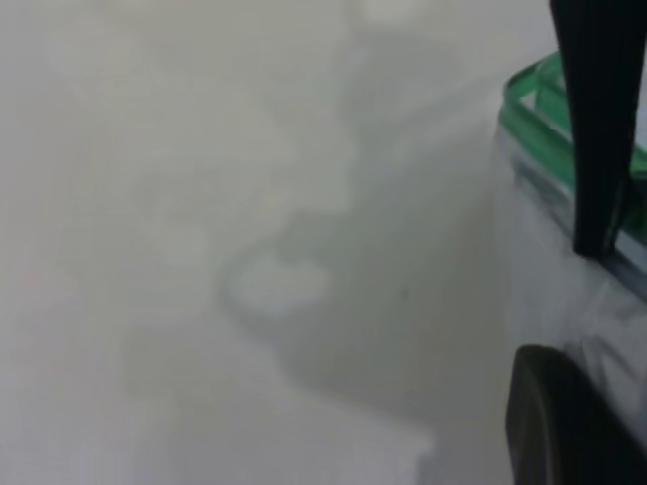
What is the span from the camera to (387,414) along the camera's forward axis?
10.32 inches

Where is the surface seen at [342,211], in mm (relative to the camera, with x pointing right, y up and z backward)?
(6, 19, -312)

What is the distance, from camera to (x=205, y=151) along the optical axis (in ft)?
1.104

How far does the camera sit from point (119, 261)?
0.309 metres

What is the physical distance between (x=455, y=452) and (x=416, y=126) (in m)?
0.168

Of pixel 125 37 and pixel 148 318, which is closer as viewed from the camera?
pixel 148 318

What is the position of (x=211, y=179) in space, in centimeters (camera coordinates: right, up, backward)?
(-6.3, 3.7, -32.8)

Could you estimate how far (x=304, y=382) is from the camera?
27.2 cm

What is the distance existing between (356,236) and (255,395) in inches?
3.55

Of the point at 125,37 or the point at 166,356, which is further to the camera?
the point at 125,37

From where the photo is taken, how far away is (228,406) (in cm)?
27.0

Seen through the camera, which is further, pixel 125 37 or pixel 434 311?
pixel 125 37

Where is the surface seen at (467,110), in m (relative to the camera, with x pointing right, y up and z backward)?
(0.074, 0.075, -0.334)

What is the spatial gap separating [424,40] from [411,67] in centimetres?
2.0

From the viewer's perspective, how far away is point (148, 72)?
36.7 cm

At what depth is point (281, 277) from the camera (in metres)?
0.298

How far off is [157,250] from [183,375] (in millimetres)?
68

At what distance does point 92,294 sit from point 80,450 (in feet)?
0.240

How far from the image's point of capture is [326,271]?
297 mm

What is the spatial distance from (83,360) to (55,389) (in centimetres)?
1.7

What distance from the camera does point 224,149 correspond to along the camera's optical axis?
0.336 meters
